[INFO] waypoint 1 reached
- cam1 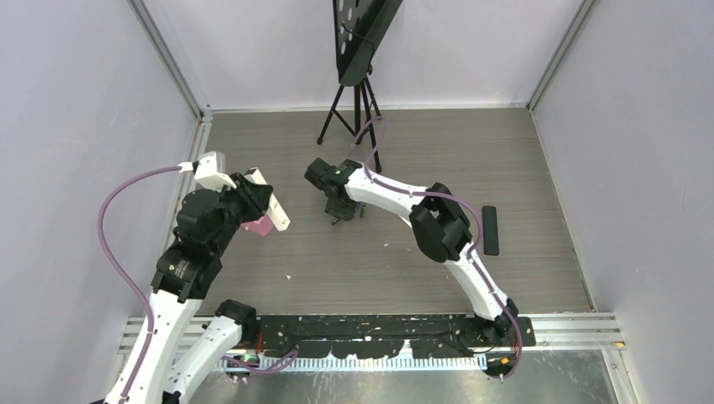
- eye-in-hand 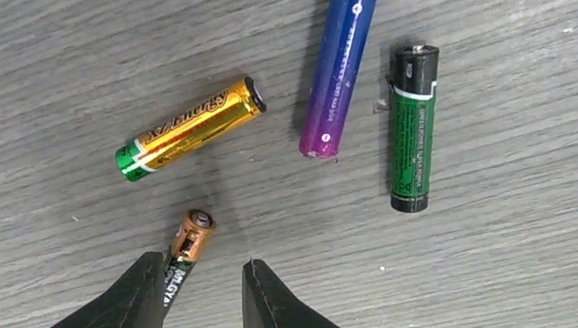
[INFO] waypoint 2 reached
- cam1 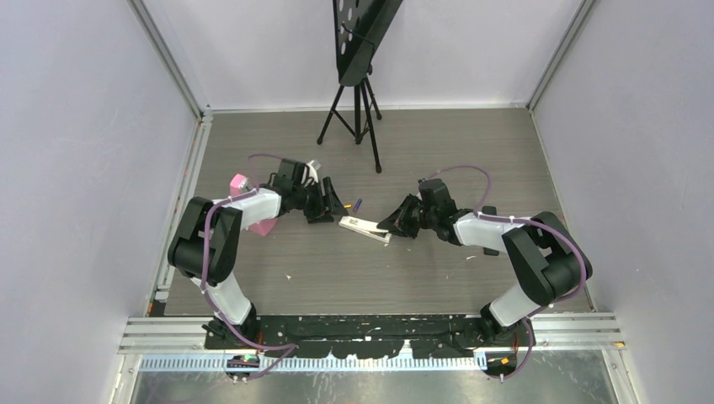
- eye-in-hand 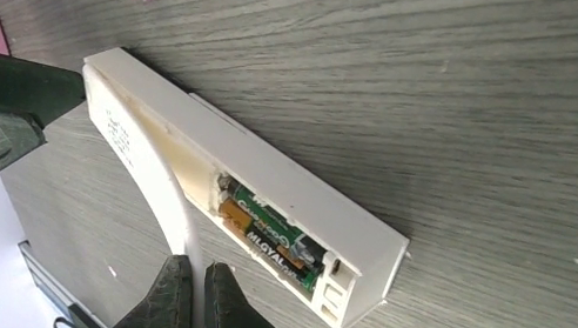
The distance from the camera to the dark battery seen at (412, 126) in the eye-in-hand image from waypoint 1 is thirteen centimetres.
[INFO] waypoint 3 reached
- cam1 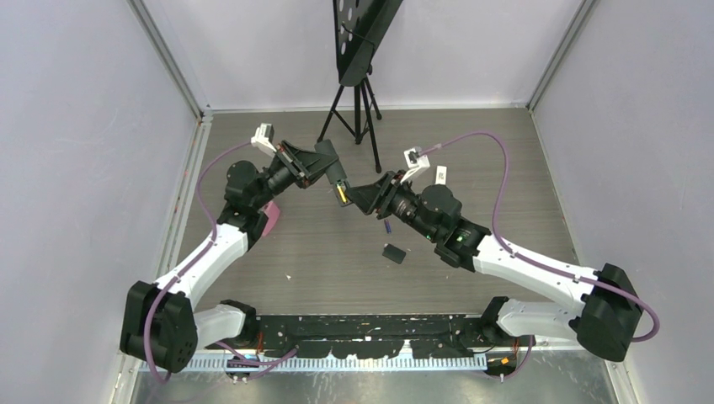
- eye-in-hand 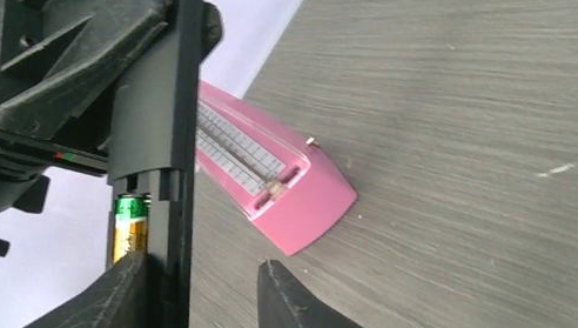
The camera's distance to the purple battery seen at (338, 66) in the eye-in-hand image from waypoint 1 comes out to thirteen centimetres.
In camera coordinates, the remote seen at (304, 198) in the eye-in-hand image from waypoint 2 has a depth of sixteen centimetres.
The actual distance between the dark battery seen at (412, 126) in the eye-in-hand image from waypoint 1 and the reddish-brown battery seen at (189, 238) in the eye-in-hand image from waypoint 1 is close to seven centimetres.
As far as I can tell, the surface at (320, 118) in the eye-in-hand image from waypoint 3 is sixty centimetres from the camera.
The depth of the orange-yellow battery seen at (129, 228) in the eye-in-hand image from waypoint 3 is fifteen centimetres.
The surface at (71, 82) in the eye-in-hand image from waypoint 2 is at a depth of twenty-three centimetres.
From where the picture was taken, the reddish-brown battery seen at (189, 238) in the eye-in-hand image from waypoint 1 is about fifteen centimetres away.
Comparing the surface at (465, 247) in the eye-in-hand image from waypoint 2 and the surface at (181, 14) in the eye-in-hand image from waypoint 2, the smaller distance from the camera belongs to the surface at (465, 247) in the eye-in-hand image from waypoint 2.
